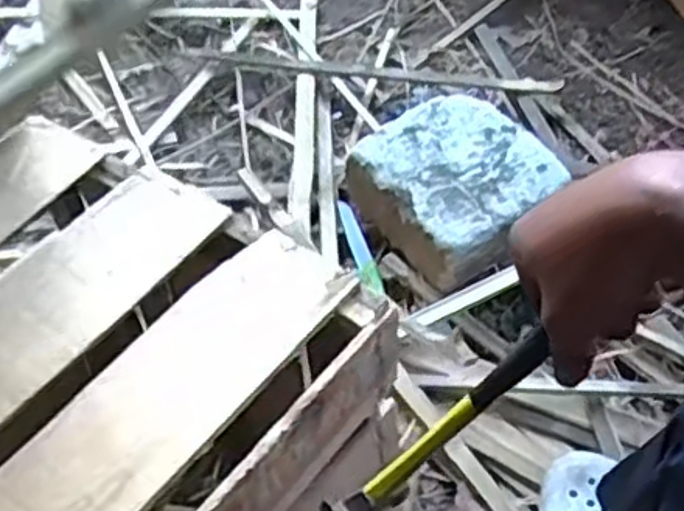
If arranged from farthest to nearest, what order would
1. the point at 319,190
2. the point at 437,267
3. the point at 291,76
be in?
1. the point at 291,76
2. the point at 319,190
3. the point at 437,267

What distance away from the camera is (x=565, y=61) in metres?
1.297

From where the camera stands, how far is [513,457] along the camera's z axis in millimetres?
908

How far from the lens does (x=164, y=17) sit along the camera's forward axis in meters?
1.312

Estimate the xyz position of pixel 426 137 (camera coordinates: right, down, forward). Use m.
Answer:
(0.097, -0.135, 1.027)

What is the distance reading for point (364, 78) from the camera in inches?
48.56

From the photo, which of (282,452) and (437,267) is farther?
(437,267)

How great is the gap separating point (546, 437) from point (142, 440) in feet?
1.650

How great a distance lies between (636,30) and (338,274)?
872mm

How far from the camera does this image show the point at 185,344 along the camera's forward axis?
594 mm

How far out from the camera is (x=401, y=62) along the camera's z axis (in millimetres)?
1259

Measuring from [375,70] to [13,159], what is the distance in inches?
25.37

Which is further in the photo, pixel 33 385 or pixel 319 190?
pixel 319 190

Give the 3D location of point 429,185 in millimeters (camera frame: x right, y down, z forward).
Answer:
(98, -78, 996)

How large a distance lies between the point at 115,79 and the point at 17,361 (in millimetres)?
706

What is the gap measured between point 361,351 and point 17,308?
23.7cm

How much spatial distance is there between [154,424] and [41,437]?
74 millimetres

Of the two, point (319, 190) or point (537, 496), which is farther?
point (319, 190)

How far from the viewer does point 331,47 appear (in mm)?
1276

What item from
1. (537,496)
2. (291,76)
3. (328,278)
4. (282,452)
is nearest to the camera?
(282,452)

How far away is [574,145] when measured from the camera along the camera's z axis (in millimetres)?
1180

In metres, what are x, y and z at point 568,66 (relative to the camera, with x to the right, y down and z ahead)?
(0.326, -0.273, 1.290)

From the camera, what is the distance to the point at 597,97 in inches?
49.49
